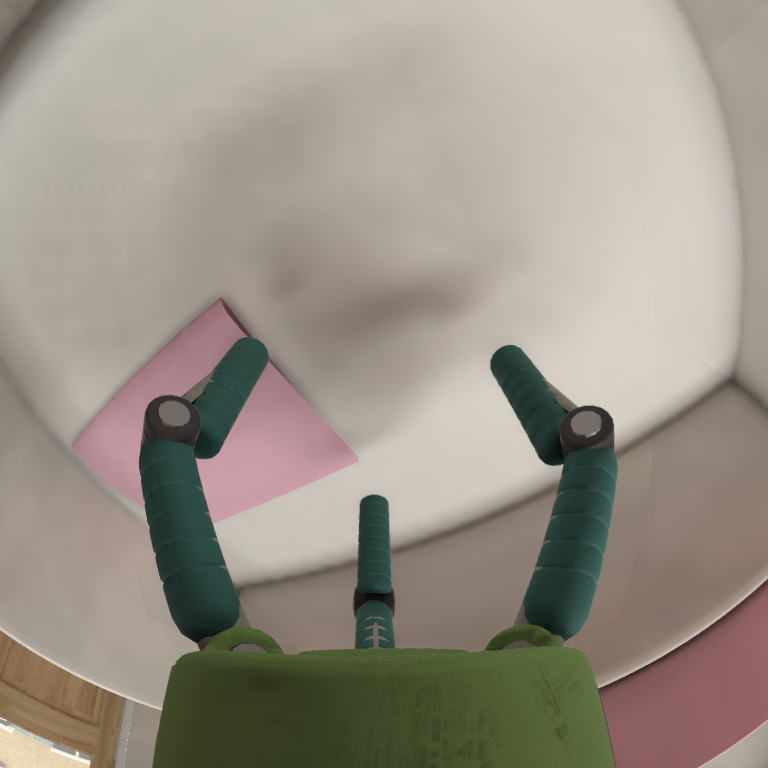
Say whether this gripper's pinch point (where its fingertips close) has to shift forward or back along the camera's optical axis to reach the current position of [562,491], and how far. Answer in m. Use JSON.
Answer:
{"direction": "back", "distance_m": 0.063}

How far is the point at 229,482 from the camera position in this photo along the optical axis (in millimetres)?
205

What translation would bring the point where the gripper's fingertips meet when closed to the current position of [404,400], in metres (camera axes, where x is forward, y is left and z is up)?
(0.052, -0.013, 0.005)

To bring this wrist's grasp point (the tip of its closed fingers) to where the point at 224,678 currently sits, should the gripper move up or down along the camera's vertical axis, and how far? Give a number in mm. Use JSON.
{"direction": "down", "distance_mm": 21}

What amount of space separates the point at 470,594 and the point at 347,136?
0.268m

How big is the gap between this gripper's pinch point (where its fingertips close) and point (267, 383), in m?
0.068

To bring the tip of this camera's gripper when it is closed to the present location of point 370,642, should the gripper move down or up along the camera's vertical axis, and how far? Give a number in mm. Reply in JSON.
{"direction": "down", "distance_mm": 70}

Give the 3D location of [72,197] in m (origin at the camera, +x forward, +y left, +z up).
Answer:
(0.106, 0.157, 0.094)

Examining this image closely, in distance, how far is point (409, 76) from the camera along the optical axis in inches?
3.95

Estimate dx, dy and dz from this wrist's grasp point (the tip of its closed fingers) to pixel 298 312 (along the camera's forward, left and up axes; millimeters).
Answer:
(23, 37, 47)

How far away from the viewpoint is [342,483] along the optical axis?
21.2cm

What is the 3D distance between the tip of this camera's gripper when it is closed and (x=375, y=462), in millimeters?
82

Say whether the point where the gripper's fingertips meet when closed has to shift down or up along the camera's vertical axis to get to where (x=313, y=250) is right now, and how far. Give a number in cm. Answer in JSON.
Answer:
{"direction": "up", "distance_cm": 7.1}

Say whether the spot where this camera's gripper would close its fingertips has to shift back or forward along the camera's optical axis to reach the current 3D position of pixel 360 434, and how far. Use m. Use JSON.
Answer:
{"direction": "forward", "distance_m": 0.063}

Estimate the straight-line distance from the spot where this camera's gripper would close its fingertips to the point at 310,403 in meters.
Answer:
0.062

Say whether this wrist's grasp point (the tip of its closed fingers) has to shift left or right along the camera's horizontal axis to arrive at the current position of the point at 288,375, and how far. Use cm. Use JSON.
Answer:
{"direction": "left", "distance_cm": 4.5}

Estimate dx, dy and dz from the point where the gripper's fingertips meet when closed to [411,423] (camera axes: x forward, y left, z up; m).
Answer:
(0.061, -0.017, -0.008)

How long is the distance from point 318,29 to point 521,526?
0.310 m

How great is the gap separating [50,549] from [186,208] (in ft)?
0.773

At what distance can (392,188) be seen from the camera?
127 millimetres
